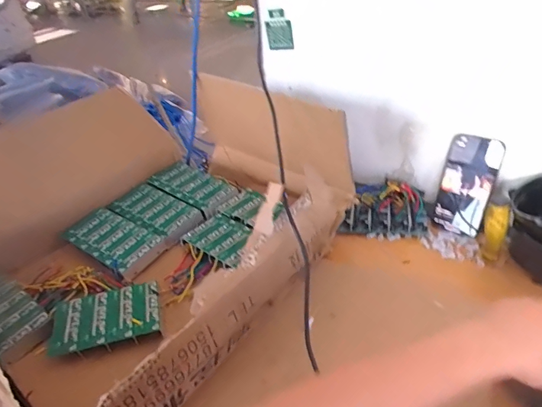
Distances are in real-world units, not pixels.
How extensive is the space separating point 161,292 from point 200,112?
14.65 inches

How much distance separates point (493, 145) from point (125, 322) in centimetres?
59.7

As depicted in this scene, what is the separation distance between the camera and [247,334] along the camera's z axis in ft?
1.78

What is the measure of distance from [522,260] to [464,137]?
0.21 m

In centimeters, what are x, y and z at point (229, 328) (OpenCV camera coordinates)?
(-4.9, 14.7, 47.4)

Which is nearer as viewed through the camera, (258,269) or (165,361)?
(165,361)

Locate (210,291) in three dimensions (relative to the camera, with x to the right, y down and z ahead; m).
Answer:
(-0.068, 0.100, 0.456)

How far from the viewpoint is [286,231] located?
20.58 inches

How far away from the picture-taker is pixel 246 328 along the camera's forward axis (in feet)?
1.76

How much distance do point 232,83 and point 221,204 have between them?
23.6 cm

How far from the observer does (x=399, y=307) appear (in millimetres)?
552

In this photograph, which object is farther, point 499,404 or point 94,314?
point 94,314

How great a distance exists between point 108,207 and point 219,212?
201 mm

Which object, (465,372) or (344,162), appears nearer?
(465,372)

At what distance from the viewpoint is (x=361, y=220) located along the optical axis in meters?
0.71

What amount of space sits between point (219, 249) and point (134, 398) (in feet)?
0.79

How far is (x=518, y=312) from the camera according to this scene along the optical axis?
365mm

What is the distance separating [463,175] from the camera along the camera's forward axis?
0.67 meters

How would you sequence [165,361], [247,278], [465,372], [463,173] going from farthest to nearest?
[463,173], [247,278], [165,361], [465,372]

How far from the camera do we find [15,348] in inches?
19.16

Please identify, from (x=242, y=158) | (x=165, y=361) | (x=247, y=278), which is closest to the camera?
(x=165, y=361)

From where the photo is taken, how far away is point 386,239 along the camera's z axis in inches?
27.31

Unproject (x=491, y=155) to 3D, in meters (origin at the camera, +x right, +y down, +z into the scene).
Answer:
(0.347, -0.076, 0.633)
